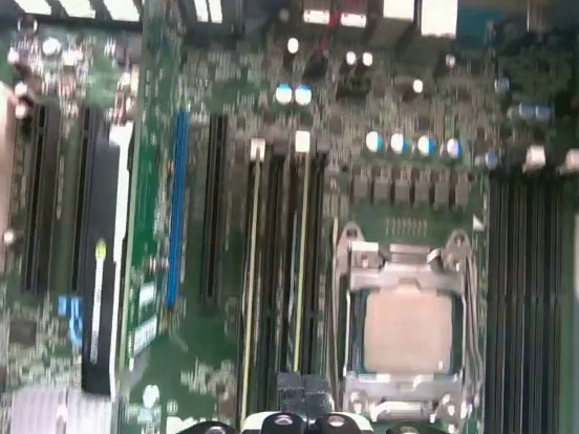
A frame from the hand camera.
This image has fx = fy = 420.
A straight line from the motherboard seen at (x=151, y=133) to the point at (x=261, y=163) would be 5.7cm long.
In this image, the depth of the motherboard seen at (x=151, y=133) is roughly 14.6cm.
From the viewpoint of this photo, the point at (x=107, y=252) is 12.9cm away.
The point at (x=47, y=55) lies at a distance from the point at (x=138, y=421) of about 18.3cm.
